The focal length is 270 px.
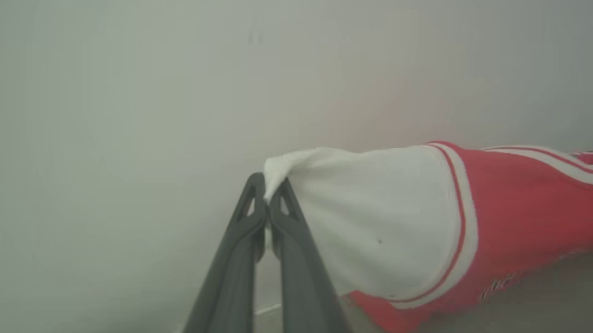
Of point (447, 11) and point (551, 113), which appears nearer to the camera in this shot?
point (447, 11)

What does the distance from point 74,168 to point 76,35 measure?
155 millimetres

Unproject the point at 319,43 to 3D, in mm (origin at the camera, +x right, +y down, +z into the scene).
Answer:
(27, -145, 311)

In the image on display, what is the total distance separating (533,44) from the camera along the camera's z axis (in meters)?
0.368

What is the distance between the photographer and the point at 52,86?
0.268 meters

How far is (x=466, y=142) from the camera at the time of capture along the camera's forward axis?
0.407 m

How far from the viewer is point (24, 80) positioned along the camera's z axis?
25.9cm

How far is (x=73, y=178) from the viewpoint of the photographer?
0.305m

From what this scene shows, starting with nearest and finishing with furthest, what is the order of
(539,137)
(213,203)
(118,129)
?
(118,129)
(213,203)
(539,137)

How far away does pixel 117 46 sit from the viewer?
268mm

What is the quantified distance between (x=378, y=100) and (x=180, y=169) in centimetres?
27.3

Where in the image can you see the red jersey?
(520, 208)

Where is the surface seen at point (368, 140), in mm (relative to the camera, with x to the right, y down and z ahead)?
(99, -35, 372)

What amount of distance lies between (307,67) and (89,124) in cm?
26.7

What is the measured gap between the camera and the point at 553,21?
0.361 metres

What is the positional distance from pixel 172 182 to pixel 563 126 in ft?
2.002

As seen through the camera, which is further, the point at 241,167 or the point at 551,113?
the point at 551,113

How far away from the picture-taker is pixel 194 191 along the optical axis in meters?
0.350
